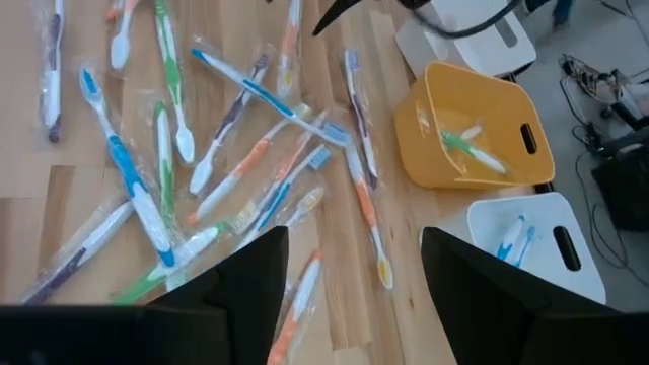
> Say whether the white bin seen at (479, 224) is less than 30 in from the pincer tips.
yes
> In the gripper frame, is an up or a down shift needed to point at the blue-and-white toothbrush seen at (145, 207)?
down
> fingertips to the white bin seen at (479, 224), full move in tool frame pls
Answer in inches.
7.6 in right, 5.8 in down, 11.4 in forward
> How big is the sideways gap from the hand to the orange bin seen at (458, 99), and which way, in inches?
6.9 in right
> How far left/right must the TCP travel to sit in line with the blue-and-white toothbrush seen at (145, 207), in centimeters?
14.9 cm left
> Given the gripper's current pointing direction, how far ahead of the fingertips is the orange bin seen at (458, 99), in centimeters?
approx. 37.6 cm
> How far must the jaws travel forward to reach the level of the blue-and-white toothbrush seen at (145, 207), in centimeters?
approx. 13.4 cm
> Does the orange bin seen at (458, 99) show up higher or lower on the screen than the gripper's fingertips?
higher
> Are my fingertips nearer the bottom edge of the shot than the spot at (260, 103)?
yes
